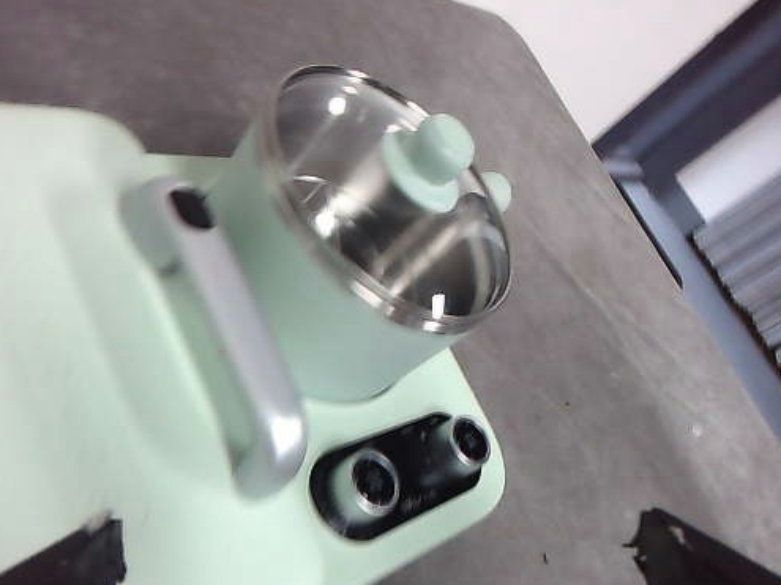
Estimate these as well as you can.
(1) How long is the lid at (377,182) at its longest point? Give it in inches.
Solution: Maybe 6.2 in.
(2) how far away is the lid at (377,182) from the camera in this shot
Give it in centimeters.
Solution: It's 36.5 cm away.
